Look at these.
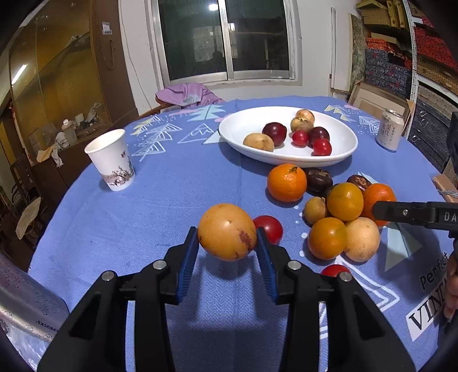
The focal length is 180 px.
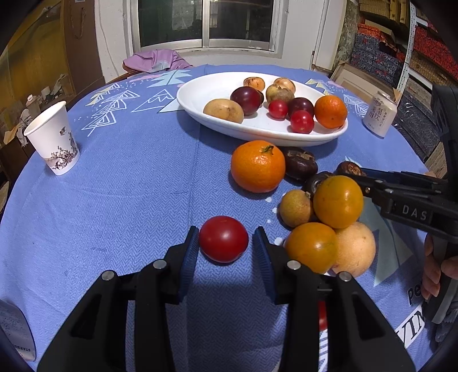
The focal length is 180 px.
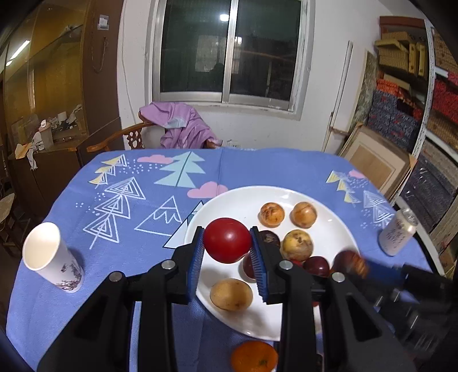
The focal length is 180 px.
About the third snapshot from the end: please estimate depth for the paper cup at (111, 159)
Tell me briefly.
Approximately 21.4 cm.
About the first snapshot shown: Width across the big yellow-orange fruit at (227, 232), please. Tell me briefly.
Probably around 3.8 cm.
